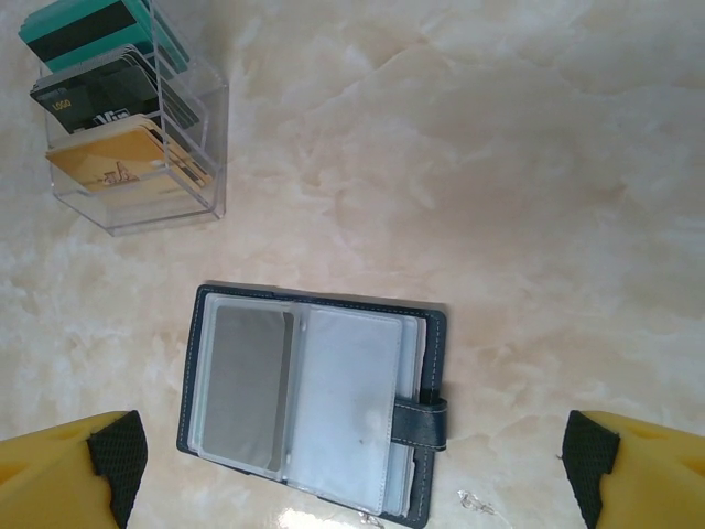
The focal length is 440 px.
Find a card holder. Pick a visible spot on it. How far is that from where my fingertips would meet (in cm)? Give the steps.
Where the fingertips would meet: pixel (355, 433), depth: about 9.3 cm
Card holder: pixel (312, 390), depth: about 22.8 cm
Ahead = object depth - fingertip depth = 22.8 - 9.3 = 13.5 cm
Right of the fingertips: about -2.2 cm
Down from the fingertips: about 2.8 cm
Distance = sqrt(ahead^2 + right^2 + down^2) = sqrt(13.5^2 + (-2.2)^2 + 2.8^2) = 14.0 cm
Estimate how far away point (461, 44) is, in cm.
22.9
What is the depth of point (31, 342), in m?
0.345
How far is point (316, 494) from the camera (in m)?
0.222
